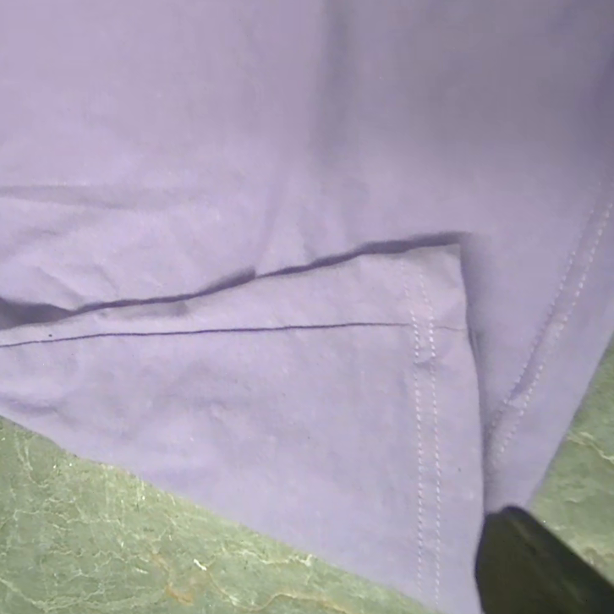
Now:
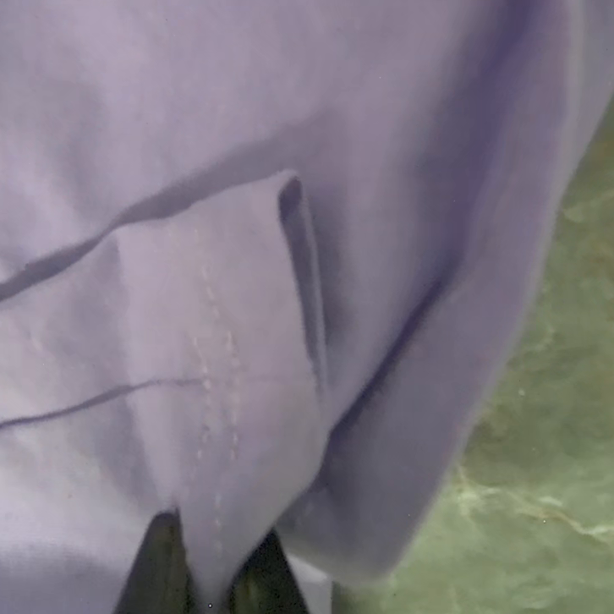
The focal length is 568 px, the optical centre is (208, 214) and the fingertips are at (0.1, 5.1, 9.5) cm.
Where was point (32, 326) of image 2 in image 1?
[316, 286]
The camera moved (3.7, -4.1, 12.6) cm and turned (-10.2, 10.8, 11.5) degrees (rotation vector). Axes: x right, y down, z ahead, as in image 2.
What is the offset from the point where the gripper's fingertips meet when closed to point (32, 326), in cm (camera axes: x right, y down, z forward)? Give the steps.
Match in image 1: (316, 286)
Lens distortion: small
Corrected for the turn = (316, 286) rotated by (10.2, -10.8, -11.5) degrees = (210, 173)
Disparity in x = 210 - 32 = 178 px
Pixels from centre = 210 - 208 = 2 px
Depth = (focal length · move right - pixels from centre · move ahead) / disparity = (568 · 3.7 - 2 · 12.6) / 178 = (2101.6 - 25.2) / 178 = 2076.4 / 178 = 11.7 cm
Right of the camera ≈ -3.6 cm
Down from the camera ≈ 2.1 cm
From the fingertips = (right, down, depth) - fingertips = (-3.6, 2.1, 11.7) - (0.1, 5.1, 9.5) = (-3.7, -3.0, 2.2) cm
Would the fingertips close on that exact spot? no
